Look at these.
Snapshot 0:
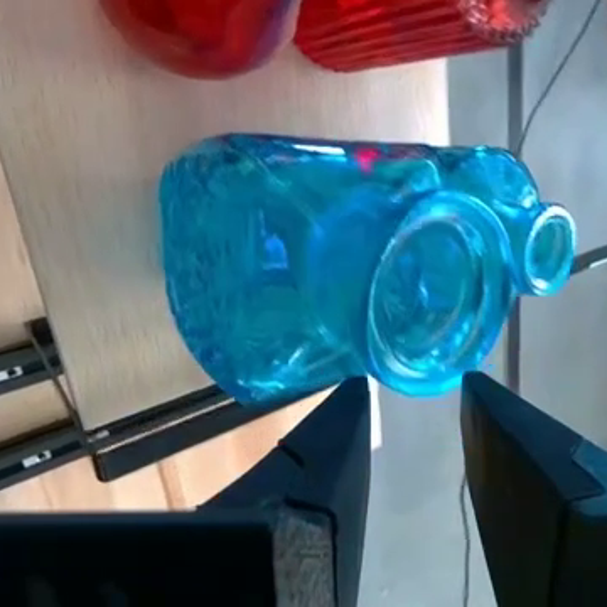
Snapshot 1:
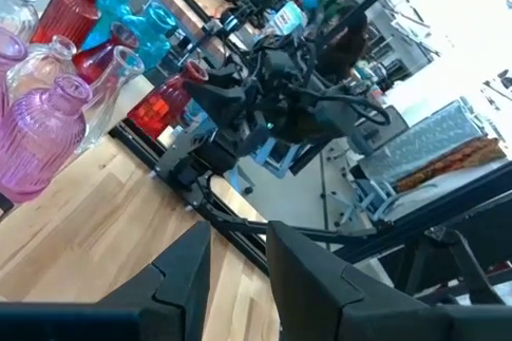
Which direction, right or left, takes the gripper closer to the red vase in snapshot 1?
Left
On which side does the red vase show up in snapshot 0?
Left
